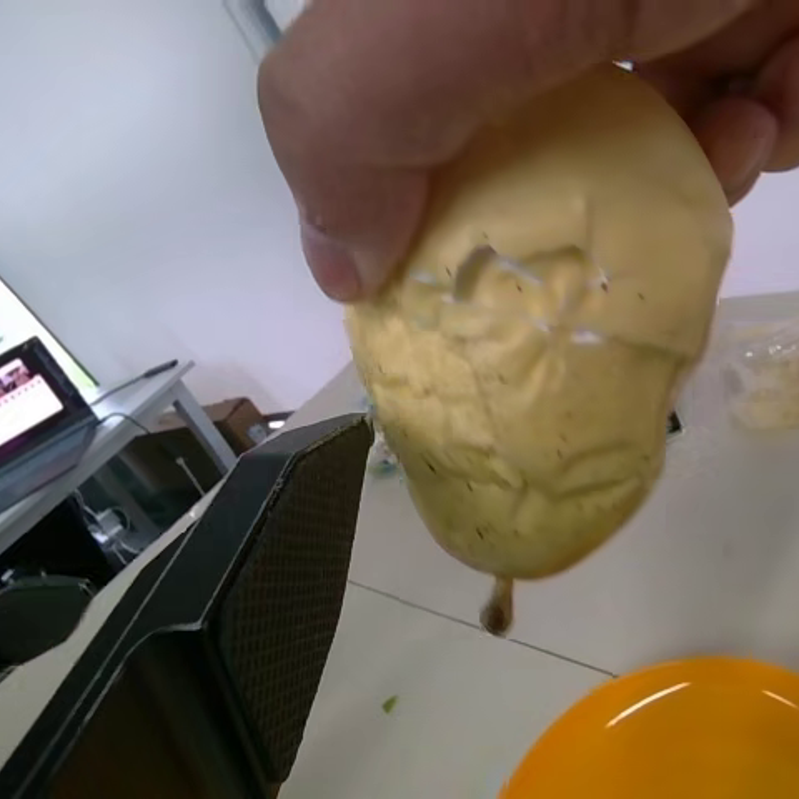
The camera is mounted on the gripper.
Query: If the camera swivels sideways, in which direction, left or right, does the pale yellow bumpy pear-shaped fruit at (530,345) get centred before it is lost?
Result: Right
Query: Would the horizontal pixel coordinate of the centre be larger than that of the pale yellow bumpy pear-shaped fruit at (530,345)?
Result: No
